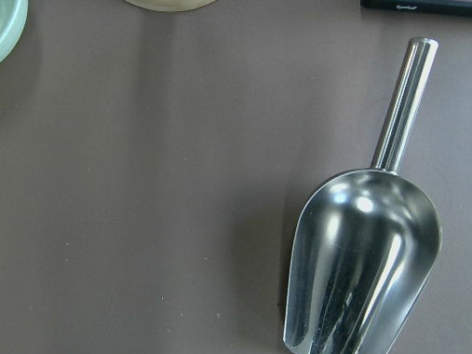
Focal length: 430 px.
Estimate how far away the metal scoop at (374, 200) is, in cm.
28.5
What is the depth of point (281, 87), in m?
0.343
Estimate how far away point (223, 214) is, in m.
0.331
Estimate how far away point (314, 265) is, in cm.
30.4
